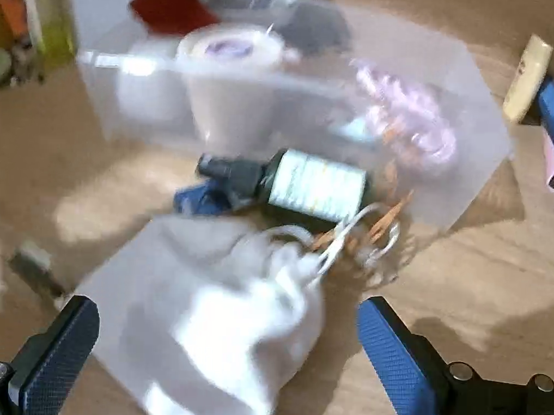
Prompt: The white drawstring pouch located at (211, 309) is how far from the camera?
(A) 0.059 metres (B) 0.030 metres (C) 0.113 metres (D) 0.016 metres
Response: (C) 0.113 metres

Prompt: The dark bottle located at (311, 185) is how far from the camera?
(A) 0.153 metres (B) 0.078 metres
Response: (A) 0.153 metres

